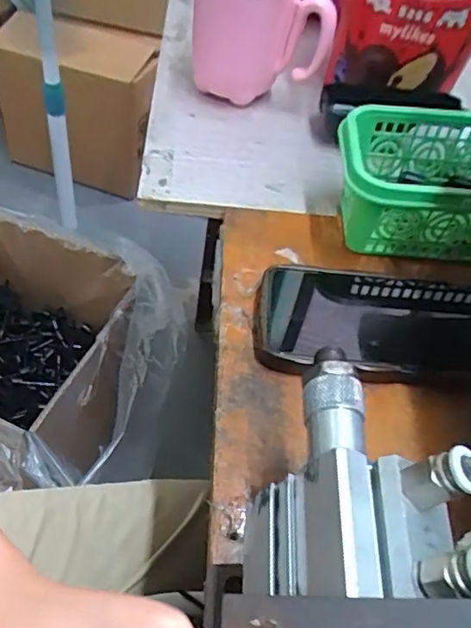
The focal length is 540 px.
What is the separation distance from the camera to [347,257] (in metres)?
0.395

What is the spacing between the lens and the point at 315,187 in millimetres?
459

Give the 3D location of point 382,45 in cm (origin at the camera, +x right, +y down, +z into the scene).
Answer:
(10.2, -18.9, 51.1)

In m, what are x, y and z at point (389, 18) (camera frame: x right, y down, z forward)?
(0.103, -0.201, 0.497)

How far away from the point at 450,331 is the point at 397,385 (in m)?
0.124

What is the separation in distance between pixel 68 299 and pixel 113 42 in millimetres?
882

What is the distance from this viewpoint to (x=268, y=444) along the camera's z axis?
0.285 metres

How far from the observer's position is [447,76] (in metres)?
0.527

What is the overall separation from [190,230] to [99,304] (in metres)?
0.664

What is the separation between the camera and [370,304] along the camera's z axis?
1.390 ft

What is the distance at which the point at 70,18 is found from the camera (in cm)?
154.4

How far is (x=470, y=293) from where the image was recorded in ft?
1.378

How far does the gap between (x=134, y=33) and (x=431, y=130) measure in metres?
1.221

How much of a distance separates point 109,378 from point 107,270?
0.175m

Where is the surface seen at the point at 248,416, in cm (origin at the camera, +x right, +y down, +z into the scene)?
(0.5, 6.1, 29.9)

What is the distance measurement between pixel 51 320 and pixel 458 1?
0.631 metres

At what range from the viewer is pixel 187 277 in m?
1.489

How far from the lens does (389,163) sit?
17.63 inches
